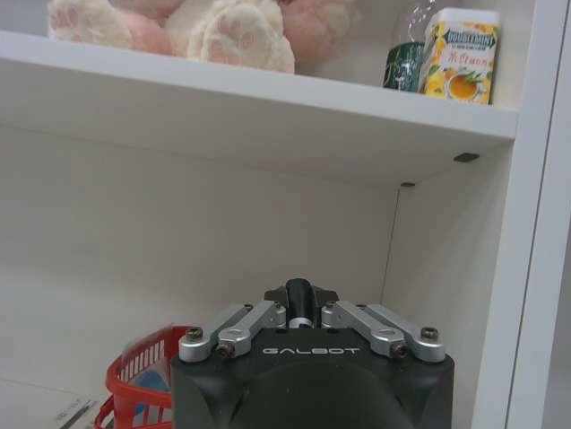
Q: Which is at less depth: point (125,345) or point (205,65)?
A: Point (205,65) is in front.
Q: Give the depth of point (479,296) relative to the camera.
A: Looks like 21.2 centimeters.
Q: Kindly provide the distance between point (558,92) and point (205,65).
A: Looks like 20.8 centimeters.
Q: Between point (514,151) and point (114,242), how far is it?
A: About 43.5 centimeters, straight-line.
Q: Along the camera's depth axis, how much farther is point (114,242) than point (558,92)?
A: 24.2 centimeters behind.
Q: Taking depth into account, what's the distance between point (479,296) and point (125,345)?
A: Roughly 40.8 centimeters in a straight line.
